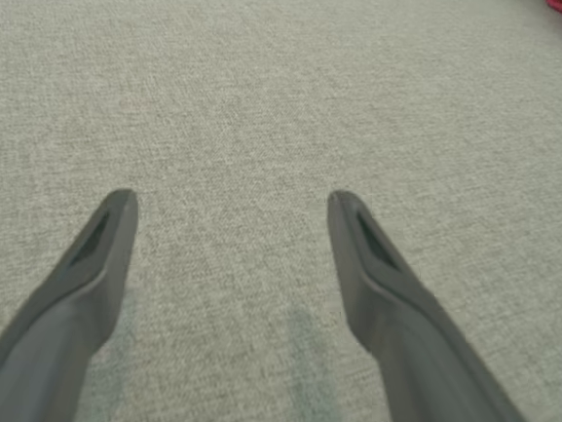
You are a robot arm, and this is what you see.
<question>Estimate depth: the spot at pixel <155, 5>.
1. 227 millimeters
2. 159 millimeters</question>
<answer>1</answer>
<question>Tell me the distance between the spot at pixel <541, 112> and the grey cushion at <177, 98>.
1. 53 millimeters
2. 96 millimeters
3. 173 millimeters
4. 29 millimeters</question>
<answer>3</answer>
<question>Camera-to-grey cushion at <177, 98> range?
1. 173 millimeters
2. 20 millimeters
3. 41 millimeters
4. 84 millimeters</question>
<answer>1</answer>
<question>Distance of the spot at pixel <525, 127> from the lens?
1. 222 millimeters
2. 48 millimeters
3. 22 millimeters
4. 103 millimeters</question>
<answer>1</answer>
<question>camera-to-spot at pixel <316, 25> minus camera-to-spot at pixel <296, 294>?
1. 118 millimeters
2. 28 millimeters
3. 58 millimeters
4. 14 millimeters</question>
<answer>1</answer>
